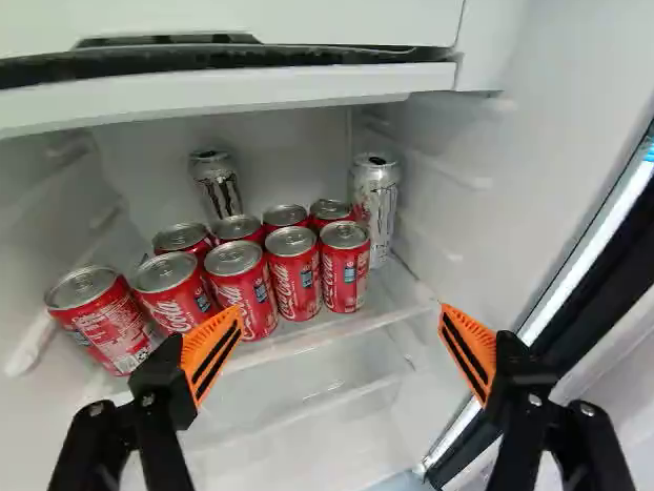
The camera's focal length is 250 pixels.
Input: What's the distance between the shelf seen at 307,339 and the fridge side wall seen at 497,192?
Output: Close to 0.235 m.
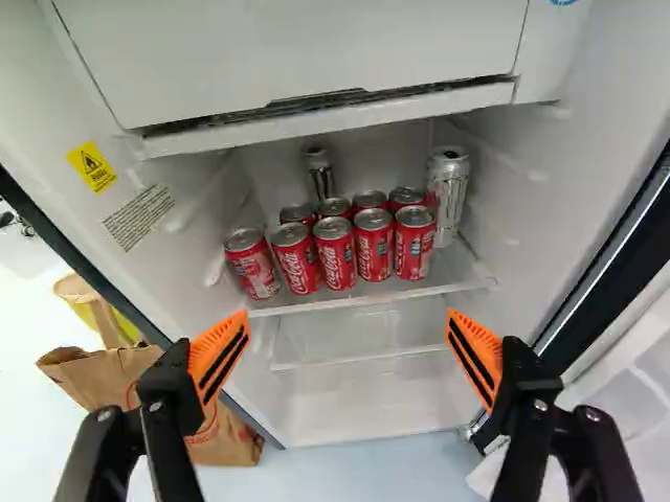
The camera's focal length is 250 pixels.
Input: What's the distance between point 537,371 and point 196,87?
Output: Close to 0.288 m.
